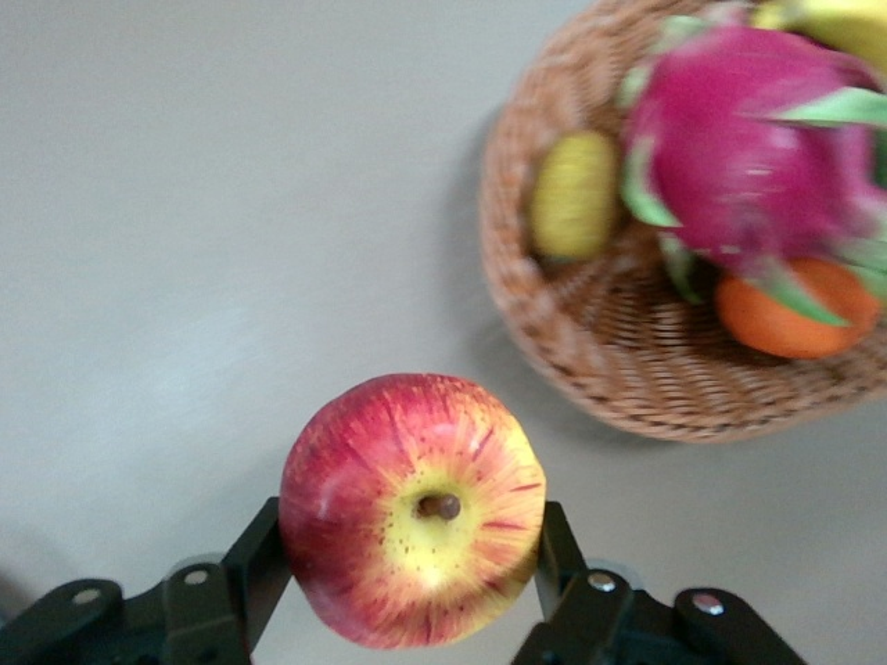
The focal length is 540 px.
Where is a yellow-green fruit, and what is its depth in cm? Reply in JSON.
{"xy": [574, 207], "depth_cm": 27.0}
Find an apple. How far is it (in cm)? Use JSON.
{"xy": [413, 481], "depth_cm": 12.8}
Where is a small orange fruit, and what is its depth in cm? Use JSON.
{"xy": [762, 324], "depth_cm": 28.0}
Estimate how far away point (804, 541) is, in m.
0.36
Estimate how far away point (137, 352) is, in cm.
34.1
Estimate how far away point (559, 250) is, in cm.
28.2
